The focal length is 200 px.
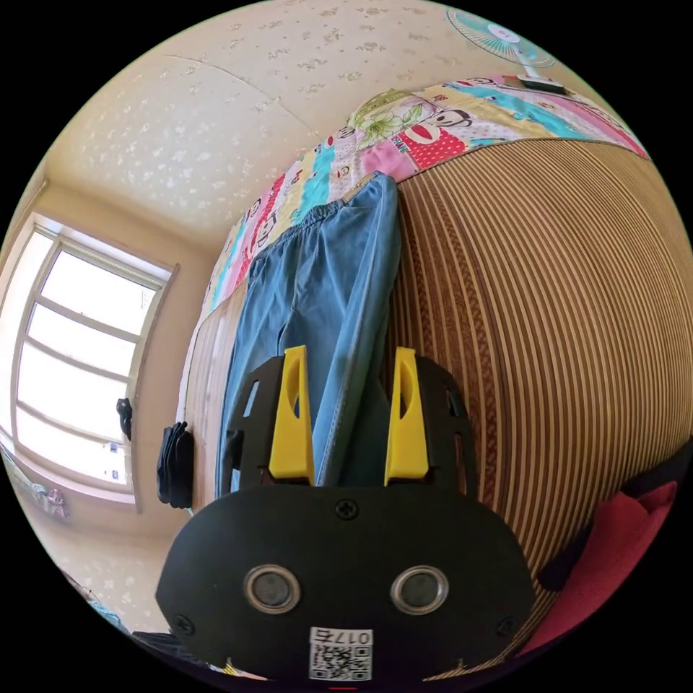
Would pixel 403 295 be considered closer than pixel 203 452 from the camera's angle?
Yes

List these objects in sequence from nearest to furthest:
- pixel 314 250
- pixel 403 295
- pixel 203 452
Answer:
pixel 403 295 → pixel 314 250 → pixel 203 452

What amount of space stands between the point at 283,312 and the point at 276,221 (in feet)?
1.575

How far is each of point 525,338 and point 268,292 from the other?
0.418 m

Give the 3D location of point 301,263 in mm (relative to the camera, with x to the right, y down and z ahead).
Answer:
(-83, -160, 335)

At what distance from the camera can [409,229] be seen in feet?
0.752

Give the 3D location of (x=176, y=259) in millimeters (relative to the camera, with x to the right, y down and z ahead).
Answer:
(-1377, -756, 1170)

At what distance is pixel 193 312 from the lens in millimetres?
1284

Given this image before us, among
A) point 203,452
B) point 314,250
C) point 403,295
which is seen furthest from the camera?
point 203,452

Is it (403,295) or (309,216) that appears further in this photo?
(309,216)

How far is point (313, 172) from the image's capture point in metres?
0.552

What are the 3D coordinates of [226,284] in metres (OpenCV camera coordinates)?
(-0.518, -0.296, 0.742)

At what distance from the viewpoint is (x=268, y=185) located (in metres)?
0.896

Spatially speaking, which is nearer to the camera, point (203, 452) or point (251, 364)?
point (251, 364)

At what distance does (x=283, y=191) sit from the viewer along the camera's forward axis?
0.683 m

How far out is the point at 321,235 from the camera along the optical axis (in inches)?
12.21

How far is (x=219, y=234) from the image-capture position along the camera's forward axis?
47.99 inches

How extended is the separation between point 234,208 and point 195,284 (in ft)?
2.215

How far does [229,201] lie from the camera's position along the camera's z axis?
0.969 m

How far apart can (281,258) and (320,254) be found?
0.426 ft

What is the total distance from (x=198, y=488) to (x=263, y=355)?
599mm

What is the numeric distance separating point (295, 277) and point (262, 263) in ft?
0.586

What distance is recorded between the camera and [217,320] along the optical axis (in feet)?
2.161
